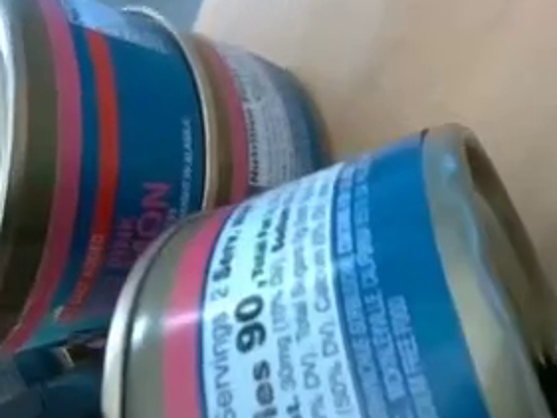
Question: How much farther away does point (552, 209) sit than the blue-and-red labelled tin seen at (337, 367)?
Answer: Approximately 61 mm

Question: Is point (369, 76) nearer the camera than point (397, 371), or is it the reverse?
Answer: Point (397, 371)

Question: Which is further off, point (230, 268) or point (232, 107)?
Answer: Point (232, 107)

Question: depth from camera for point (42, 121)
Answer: Approximately 113 mm

